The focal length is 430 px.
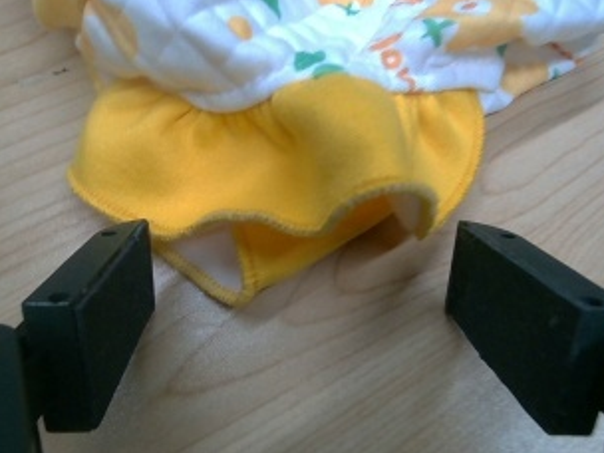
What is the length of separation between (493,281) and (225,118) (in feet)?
0.221

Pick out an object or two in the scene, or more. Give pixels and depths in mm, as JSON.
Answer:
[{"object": "yellow hem", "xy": [277, 171], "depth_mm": 97}]

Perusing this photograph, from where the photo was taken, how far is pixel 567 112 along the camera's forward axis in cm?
14.0

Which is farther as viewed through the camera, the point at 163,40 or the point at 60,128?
the point at 60,128

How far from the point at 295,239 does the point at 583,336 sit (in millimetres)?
55

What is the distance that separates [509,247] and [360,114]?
0.037m

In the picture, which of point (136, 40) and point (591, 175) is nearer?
point (136, 40)

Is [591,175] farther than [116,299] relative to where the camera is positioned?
Yes

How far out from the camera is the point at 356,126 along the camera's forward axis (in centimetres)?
8.5

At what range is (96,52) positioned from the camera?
0.328 ft

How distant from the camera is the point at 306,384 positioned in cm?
9.9

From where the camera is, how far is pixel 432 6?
0.114 meters

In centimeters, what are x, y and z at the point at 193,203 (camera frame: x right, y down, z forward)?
(-2.6, -0.6, 10.2)

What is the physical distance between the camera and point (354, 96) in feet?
0.289

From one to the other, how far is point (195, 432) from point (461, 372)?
0.062m

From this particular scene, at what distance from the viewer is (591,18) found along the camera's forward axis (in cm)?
12.0

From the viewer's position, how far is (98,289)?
0.213 ft

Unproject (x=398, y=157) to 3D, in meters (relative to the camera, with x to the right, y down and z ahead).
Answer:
(0.019, -0.014, 0.088)
